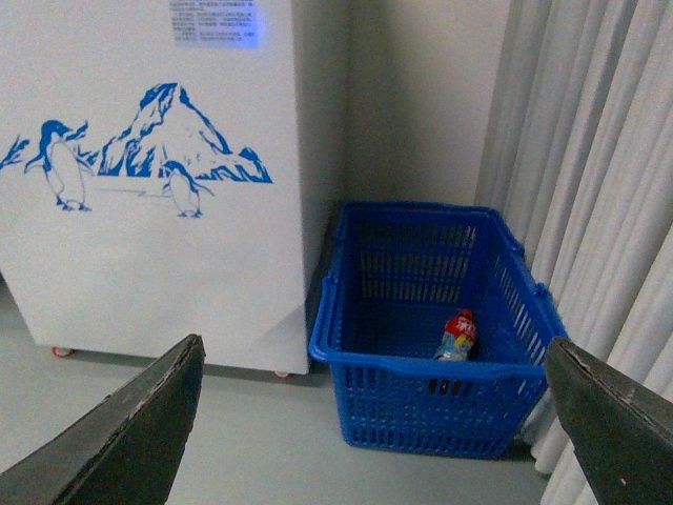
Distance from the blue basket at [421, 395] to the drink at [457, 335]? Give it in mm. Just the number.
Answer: 239
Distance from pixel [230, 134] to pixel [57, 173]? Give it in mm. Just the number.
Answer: 267
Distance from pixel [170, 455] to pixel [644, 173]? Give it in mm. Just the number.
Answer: 482
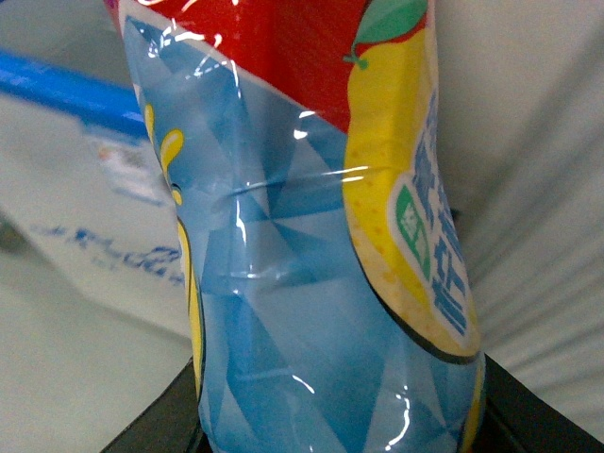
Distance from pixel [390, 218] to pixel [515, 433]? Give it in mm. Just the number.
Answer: 42
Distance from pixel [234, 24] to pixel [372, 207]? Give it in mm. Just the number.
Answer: 39
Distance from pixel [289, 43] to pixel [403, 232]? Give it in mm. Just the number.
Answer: 37
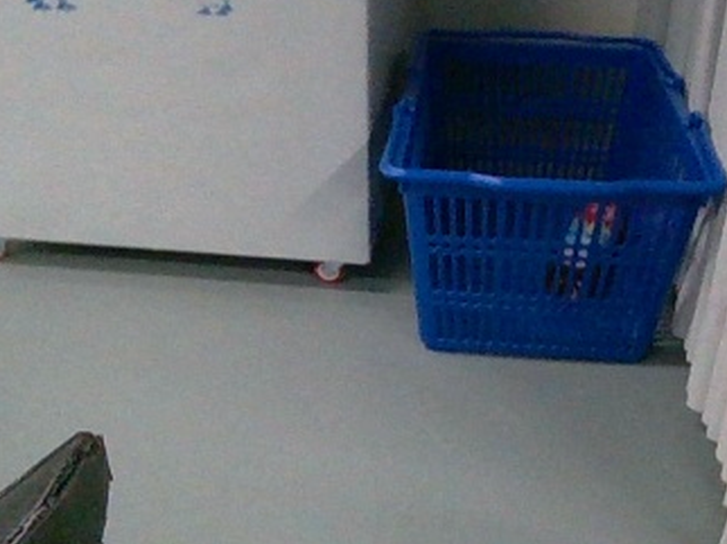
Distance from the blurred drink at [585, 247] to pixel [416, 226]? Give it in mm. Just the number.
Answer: 167
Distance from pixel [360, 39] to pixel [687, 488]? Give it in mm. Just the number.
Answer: 530
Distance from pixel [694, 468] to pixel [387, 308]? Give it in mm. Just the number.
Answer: 396
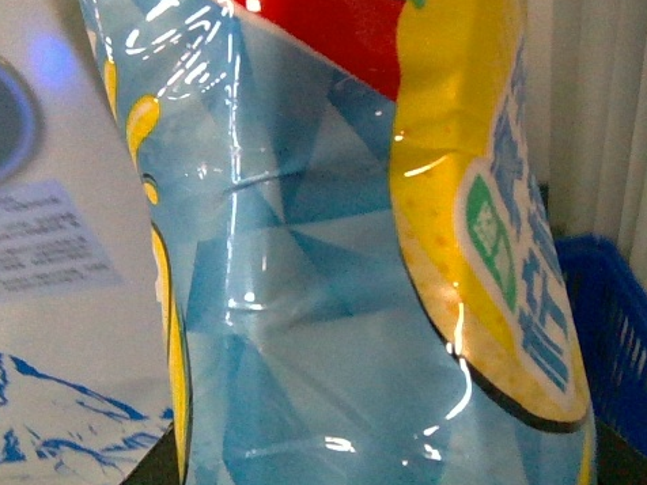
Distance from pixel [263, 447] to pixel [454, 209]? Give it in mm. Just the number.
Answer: 36
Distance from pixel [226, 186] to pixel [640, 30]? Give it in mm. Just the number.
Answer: 594
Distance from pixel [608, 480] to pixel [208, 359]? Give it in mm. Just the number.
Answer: 54
